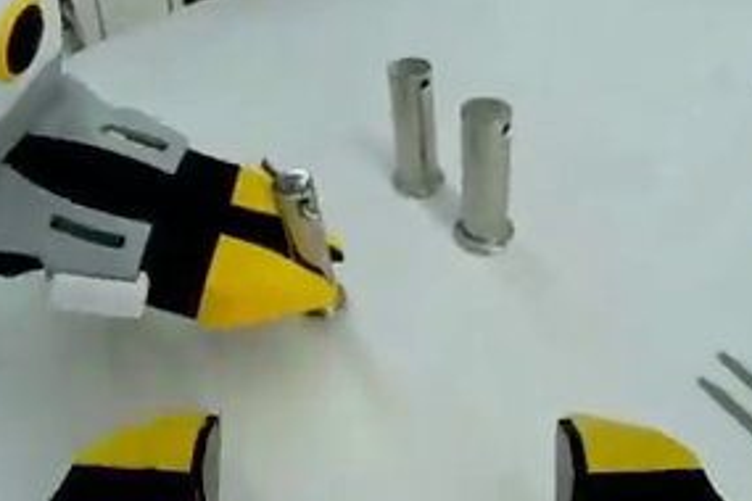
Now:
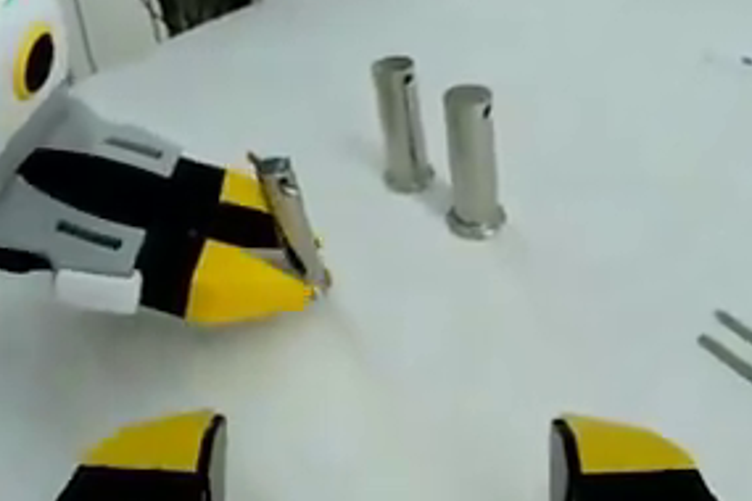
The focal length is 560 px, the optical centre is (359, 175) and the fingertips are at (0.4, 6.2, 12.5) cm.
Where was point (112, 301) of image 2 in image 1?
[113, 306]
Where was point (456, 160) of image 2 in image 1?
[469, 174]
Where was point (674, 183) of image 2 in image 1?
[686, 208]
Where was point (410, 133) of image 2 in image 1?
[422, 136]
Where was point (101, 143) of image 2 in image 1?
[99, 131]
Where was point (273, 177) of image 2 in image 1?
[292, 197]
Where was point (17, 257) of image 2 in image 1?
[5, 259]
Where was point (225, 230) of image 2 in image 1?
[238, 231]
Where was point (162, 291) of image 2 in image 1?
[171, 292]
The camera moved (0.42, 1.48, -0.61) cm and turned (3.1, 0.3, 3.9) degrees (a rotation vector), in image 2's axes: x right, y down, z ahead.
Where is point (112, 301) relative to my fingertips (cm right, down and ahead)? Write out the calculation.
Same point in image 1: (113, 306)
Lens distortion: noticeable, but triangulation still works here
Without the rotation = (113, 306) rotated by (-3.1, -0.3, -3.9) degrees = (116, 356)
Disparity in y = 356 - 301 = 55 px
Pixels from centre = 356 - 175 = 181 px
Depth = (focal length × move down - pixels from centre × move ahead) / disparity = (560 × 1.48 - 181 × (-0.61)) / 55 = (828.8 - (-110.41)) / 55 = 939.21 / 55 = 17.1 cm
Right of the camera ≈ -8.3 cm
Down from the camera ≈ 4.2 cm
From the fingertips = (right, down, depth) - fingertips = (-8.3, 4.2, 17.1) - (0.4, 6.2, 12.5) = (-8.7, -2.0, 4.6) cm
Between the fingers? no
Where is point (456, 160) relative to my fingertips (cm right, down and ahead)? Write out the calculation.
Same point in image 1: (469, 174)
Lens distortion: small
Without the rotation = (469, 174) rotated by (-3.1, -0.3, -3.9) degrees = (467, 197)
Disparity in y = 197 - 160 = 37 px
Pixels from centre = 197 - 175 = 22 px
Depth = (focal length × move down - pixels from centre × move ahead) / disparity = (560 × 1.48 - 22 × (-0.61)) / 37 = (828.8 - (-13.42)) / 37 = 842.22 / 37 = 22.8 cm
Right of the camera = (x - centre x) × depth / focal length = (456 - 359) × 22.8 / 560 = 3.9 cm
Down from the camera = (y - centre y) × depth / focal length = (160 - 175) × 22.8 / 560 = -0.6 cm
From the fingertips = (right, down, depth) - fingertips = (3.9, -0.6, 22.8) - (0.4, 6.2, 12.5) = (3.5, -6.8, 10.3) cm
Between the fingers? no
